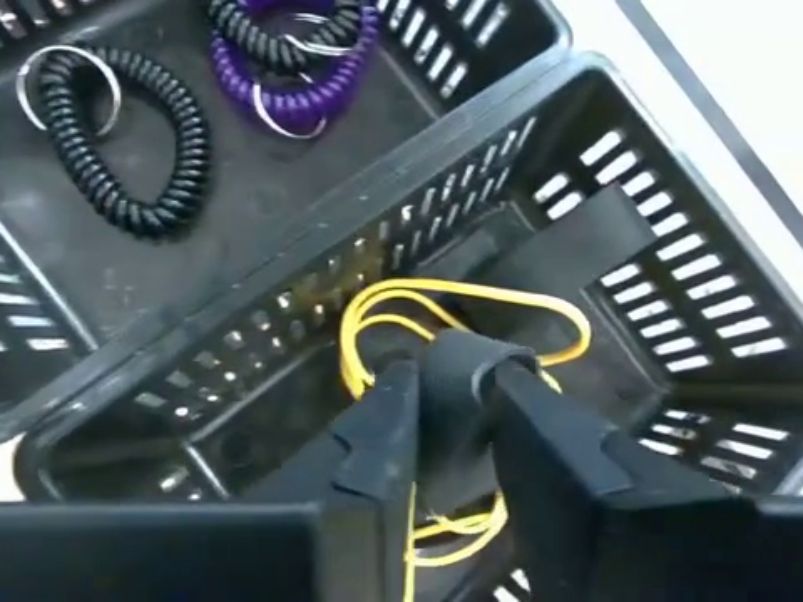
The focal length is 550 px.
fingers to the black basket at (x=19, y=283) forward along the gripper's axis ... 3.7 centimeters.
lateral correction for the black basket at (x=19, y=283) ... 11.3 centimeters to the left.
